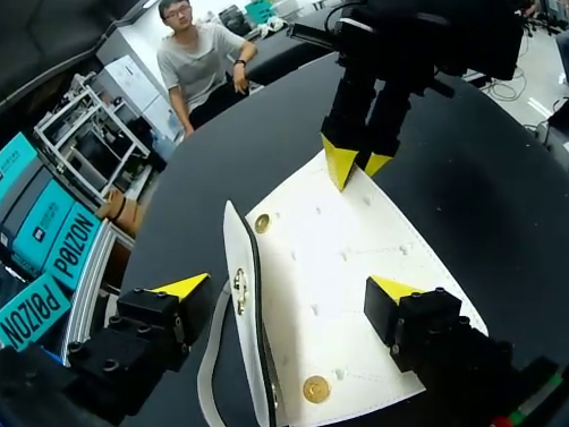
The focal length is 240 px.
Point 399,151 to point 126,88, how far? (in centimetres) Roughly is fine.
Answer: 424 centimetres.
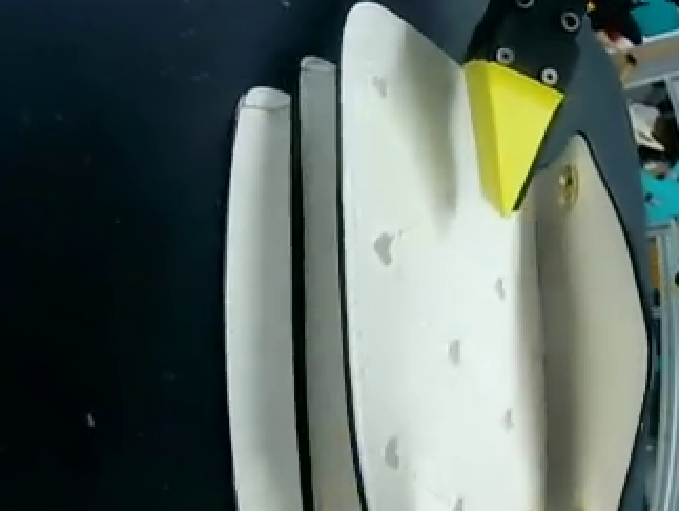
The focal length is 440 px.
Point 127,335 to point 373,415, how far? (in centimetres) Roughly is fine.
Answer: 8 centimetres.
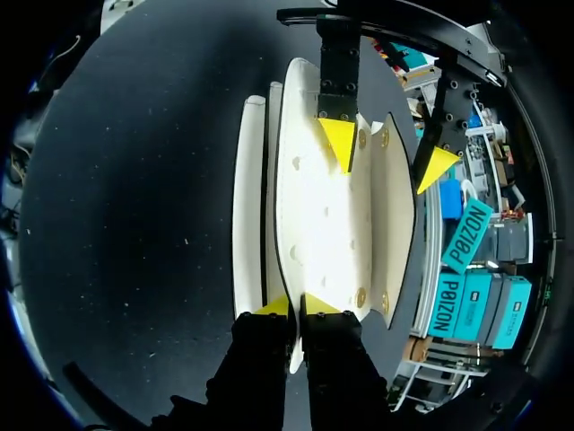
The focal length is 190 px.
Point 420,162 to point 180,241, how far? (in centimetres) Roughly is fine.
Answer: 17 centimetres.
